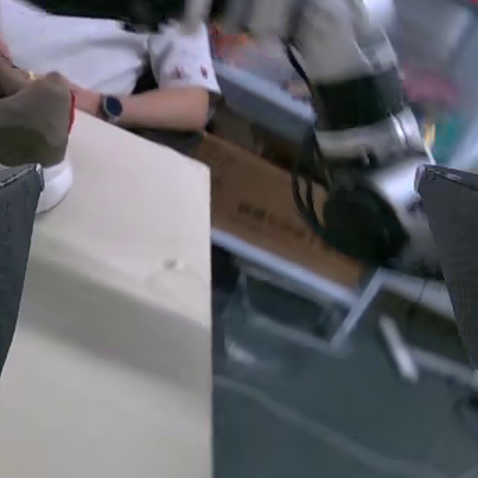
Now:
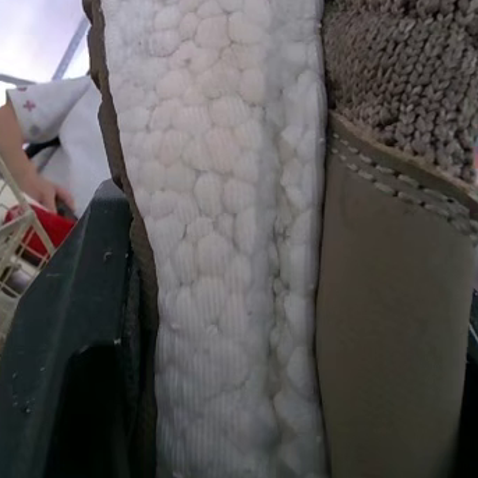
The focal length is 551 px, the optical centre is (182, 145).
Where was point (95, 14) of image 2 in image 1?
moved
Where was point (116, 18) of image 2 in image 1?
moved
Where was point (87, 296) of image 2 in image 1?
on the gripper
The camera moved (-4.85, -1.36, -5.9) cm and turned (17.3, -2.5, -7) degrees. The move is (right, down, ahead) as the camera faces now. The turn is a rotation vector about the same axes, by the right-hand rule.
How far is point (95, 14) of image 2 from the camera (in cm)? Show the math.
Match in image 1: it moved, so can't triangulate
Depth by eye ≈ 7.0 cm
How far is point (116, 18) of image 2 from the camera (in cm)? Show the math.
Match in image 1: it moved, so can't triangulate
Depth by eye ≈ 6.9 cm
